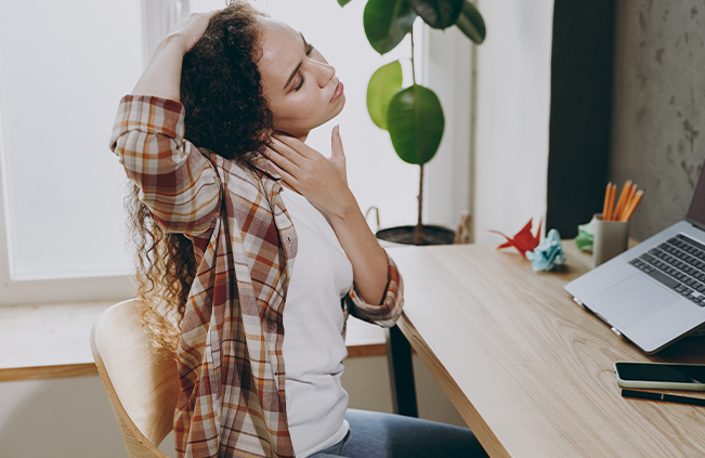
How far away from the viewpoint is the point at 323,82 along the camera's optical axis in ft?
3.08

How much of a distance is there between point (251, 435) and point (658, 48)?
1.22m

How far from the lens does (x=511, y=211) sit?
188cm

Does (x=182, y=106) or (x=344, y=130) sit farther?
(x=344, y=130)

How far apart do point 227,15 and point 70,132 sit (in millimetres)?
1292

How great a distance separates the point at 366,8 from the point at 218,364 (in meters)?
1.14

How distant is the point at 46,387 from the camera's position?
1.58m

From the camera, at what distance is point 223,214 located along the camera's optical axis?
0.87 m

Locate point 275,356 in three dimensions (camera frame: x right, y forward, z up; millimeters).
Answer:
(-103, 860, -171)

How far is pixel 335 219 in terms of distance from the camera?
97 centimetres

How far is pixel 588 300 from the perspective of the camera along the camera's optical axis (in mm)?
1083

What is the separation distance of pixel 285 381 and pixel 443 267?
1.79ft

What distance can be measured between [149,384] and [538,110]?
3.97ft

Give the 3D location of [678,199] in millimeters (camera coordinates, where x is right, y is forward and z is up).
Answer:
(723, 1391, 65)

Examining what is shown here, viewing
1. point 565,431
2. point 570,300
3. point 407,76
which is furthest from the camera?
point 407,76

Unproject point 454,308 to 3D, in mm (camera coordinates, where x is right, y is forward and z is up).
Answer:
(180, 1119, -139)

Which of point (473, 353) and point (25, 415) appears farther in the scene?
point (25, 415)

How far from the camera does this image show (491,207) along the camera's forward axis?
2044mm

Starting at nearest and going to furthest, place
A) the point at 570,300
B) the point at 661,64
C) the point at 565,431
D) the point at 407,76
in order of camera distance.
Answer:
1. the point at 565,431
2. the point at 570,300
3. the point at 661,64
4. the point at 407,76

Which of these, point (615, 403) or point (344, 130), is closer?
point (615, 403)

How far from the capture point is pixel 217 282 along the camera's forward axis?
0.85 m

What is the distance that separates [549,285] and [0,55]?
170 cm

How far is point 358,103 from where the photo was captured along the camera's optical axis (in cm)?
212
